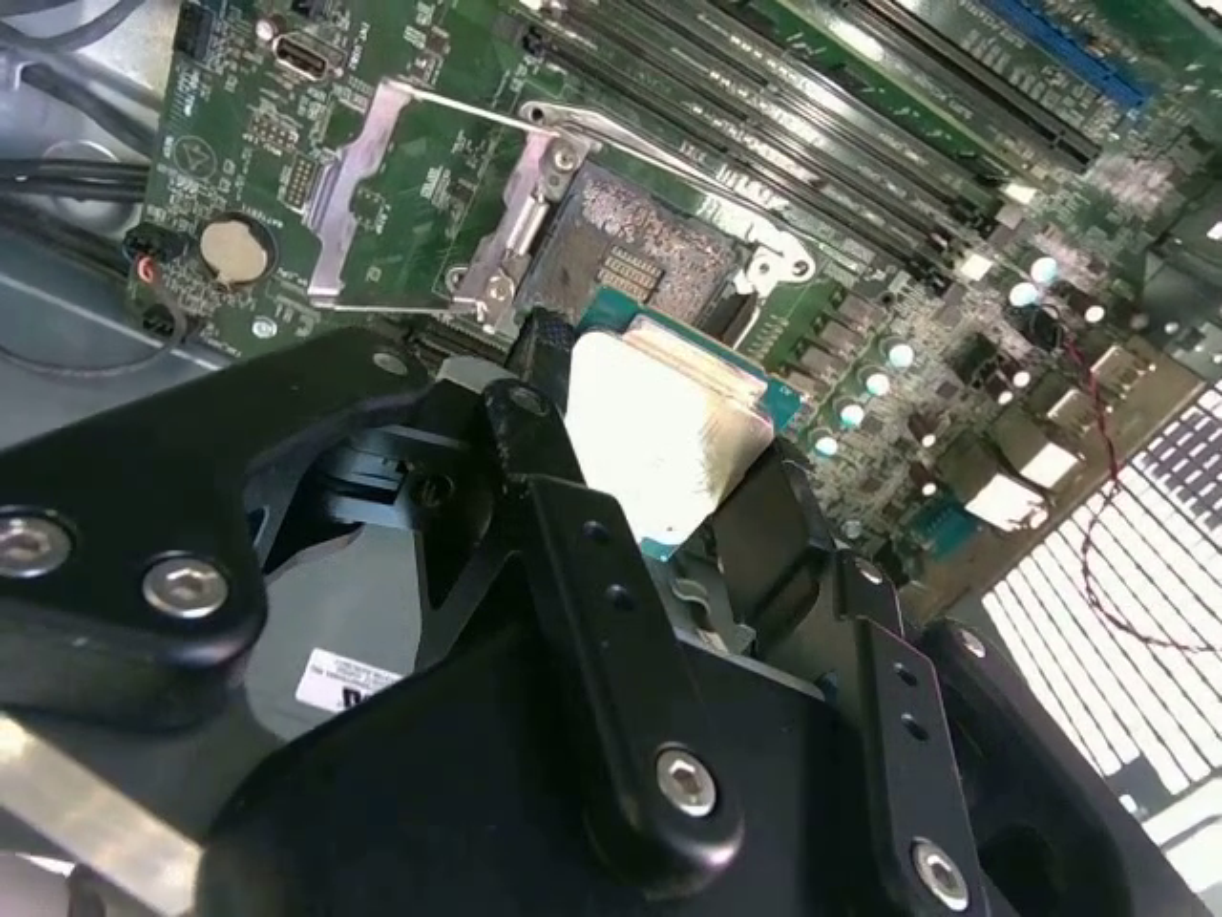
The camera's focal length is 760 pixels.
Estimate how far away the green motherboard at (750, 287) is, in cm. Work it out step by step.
Real size ≈ 31.9 cm
Endpoints: (168, 287), (1142, 287)
Size in the image = 1142 - 168 = 974 px
Distance from the camera = focal length × real size / size in the image = 760 × 31.9 / 974 = 24.9 cm
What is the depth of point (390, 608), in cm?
21.5
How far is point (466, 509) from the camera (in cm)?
10.6
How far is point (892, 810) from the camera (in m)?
0.071
